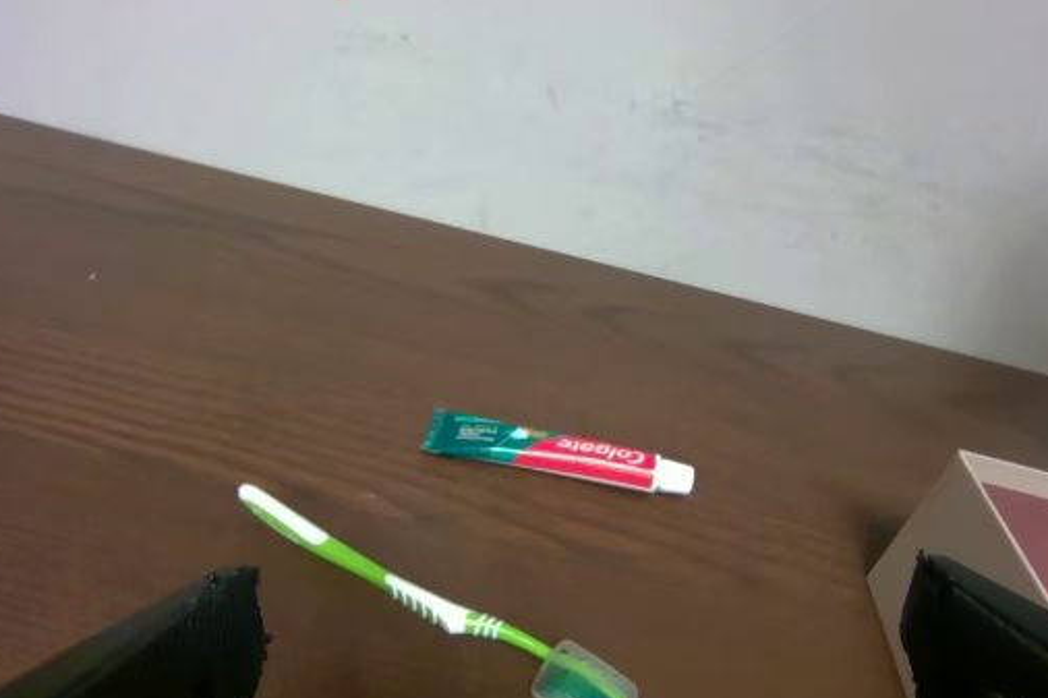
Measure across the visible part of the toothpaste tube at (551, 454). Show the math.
Real size ≈ 14.7 cm
Edge pixels: (428, 429), (692, 483)
Size in the image = √((692 − 428)² + (483 − 429)²) = 269 px
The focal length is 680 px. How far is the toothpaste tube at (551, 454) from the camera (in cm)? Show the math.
Depth = focal length × real size ÷ size in the image = 680 × 14.7 ÷ 269 = 37.2 cm
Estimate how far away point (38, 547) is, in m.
0.261
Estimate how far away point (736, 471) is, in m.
0.411
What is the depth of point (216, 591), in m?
0.084
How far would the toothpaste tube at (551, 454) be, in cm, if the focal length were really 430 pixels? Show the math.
Depth = focal length × real size ÷ size in the image = 430 × 14.7 ÷ 269 = 23.5 cm
